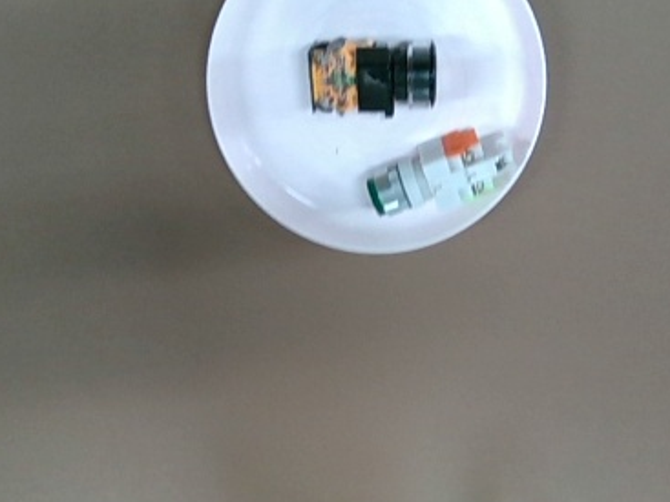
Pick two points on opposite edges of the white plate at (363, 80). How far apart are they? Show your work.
Actual size ~ 18.4 cm
Endpoints: (207, 80), (544, 80)
Size in pixels = 544 - 207 = 337 px
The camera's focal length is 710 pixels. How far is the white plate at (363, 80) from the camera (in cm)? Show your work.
Distance from the camera = focal length * actual size / size in pixels = 710 * 18.4 / 337 = 38.8 cm
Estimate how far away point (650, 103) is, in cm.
40.7
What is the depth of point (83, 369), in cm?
49.6
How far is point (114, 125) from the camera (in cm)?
40.7
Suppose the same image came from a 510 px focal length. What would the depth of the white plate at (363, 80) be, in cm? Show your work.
Distance from the camera = focal length * actual size / size in pixels = 510 * 18.4 / 337 = 27.8 cm
